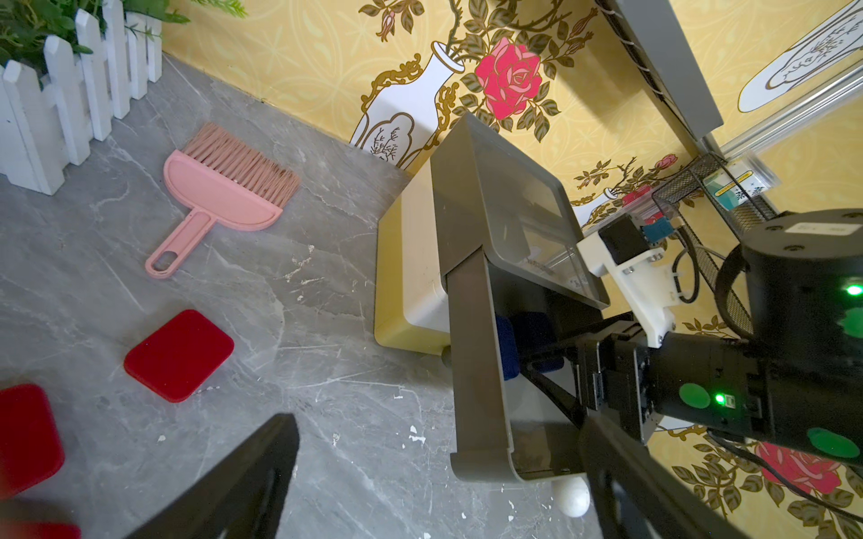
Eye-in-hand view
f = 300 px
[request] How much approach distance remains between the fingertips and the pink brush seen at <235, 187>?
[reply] 0.298 meters
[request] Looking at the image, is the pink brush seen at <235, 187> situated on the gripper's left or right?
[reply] Left
